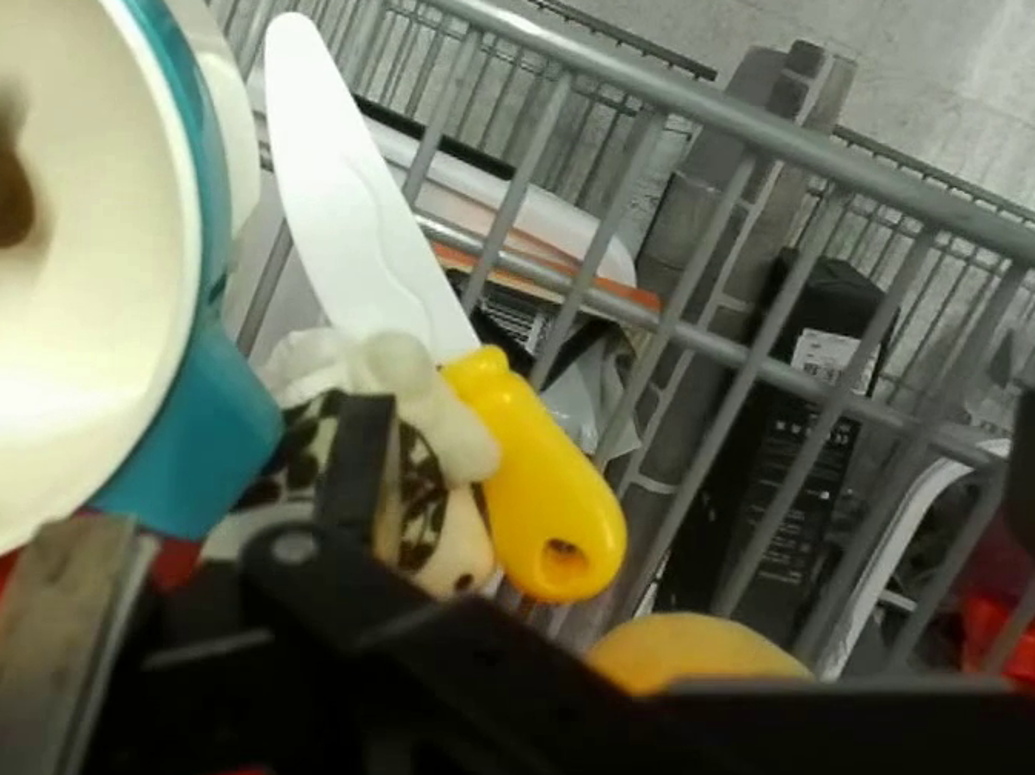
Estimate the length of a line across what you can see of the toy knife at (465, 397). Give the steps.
True span ≈ 12.3 cm
Endpoints: (264, 81), (591, 595)
Span in the image = √((591 - 264)² + (595 - 81)²) = 609 px
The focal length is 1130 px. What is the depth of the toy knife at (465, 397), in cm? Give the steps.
Distance = focal length × true span / span in the image = 1130 × 12.3 / 609 = 22.8 cm
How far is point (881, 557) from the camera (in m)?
0.757
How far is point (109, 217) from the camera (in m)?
0.224
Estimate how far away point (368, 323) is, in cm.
23.1
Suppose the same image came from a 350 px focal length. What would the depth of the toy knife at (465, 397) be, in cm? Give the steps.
Distance = focal length × true span / span in the image = 350 × 12.3 / 609 = 7.1 cm
